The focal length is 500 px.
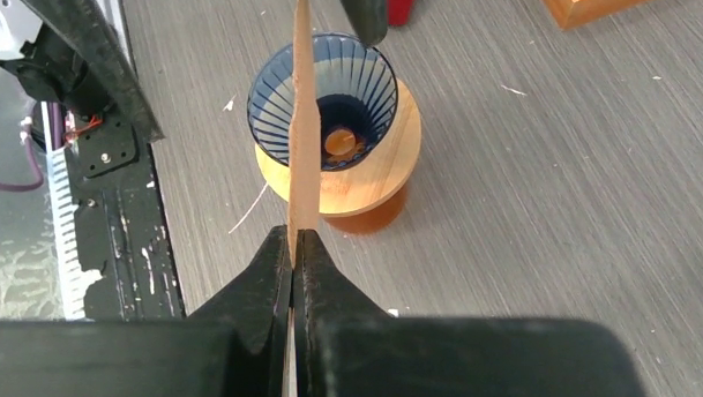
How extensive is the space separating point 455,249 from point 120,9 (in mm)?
503

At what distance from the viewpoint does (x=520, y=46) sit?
0.51 metres

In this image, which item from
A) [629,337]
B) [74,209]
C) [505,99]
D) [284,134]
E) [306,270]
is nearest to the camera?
[306,270]

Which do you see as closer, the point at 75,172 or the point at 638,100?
the point at 638,100

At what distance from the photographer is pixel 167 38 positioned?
58.0cm

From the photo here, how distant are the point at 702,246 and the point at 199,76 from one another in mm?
508

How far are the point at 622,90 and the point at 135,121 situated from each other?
18.27 inches

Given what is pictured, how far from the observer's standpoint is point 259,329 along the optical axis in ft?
0.24

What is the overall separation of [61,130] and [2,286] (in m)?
0.19

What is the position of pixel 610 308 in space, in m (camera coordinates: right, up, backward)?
(0.208, -0.089, -0.429)

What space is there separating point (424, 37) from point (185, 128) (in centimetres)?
27.7

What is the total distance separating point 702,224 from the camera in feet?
1.44

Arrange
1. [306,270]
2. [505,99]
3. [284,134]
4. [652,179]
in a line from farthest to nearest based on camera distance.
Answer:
[505,99] → [652,179] → [284,134] → [306,270]

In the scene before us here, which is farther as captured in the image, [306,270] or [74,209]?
[74,209]

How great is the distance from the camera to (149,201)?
0.52m

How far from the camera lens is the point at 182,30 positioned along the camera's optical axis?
0.58 metres

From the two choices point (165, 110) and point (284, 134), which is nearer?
point (284, 134)

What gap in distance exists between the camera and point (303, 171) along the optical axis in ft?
0.47

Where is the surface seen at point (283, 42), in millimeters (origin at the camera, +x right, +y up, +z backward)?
(-78, 176, -551)

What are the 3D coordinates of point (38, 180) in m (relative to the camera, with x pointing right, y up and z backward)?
(-0.366, 0.020, -0.547)

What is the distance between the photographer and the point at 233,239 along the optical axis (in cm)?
49.5

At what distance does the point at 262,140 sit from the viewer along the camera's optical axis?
0.31m

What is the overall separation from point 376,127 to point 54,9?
0.23 metres
